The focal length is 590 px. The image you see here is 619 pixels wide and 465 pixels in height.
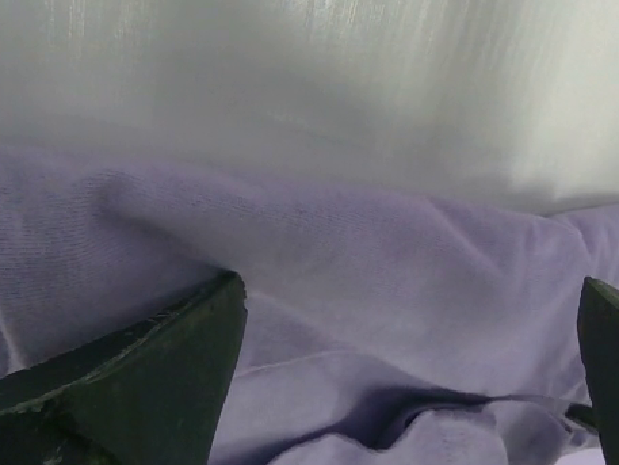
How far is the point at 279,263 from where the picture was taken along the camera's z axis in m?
0.145

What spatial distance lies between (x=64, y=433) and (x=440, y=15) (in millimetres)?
115

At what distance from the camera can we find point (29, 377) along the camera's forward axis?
3.63 inches

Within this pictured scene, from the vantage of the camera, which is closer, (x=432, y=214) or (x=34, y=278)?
(x=34, y=278)

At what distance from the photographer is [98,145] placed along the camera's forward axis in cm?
12.6

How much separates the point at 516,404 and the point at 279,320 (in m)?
0.106

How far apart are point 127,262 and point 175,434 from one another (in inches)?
1.49

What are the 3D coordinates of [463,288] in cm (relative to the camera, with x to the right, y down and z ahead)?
(4.6, 1.7, 17.0)

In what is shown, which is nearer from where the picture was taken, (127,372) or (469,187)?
(127,372)

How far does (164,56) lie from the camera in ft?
0.398

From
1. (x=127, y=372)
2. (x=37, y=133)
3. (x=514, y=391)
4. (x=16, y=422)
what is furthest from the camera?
(x=514, y=391)

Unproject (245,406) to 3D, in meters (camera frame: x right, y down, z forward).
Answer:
(-0.017, 0.049, 0.171)

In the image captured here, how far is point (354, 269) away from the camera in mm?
152

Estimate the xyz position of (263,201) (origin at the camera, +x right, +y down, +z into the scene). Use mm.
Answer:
(-10, -7, 136)

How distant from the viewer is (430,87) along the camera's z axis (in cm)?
14.8

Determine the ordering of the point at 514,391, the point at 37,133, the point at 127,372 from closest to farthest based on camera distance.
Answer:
the point at 127,372, the point at 37,133, the point at 514,391

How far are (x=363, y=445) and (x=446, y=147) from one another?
10.0 centimetres

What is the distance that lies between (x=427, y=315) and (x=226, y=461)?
7.3 centimetres

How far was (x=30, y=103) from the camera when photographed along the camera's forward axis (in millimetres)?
118

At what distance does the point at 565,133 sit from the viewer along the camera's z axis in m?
0.175

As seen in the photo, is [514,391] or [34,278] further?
[514,391]

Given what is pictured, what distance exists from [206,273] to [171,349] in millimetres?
32

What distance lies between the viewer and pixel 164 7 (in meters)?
0.116
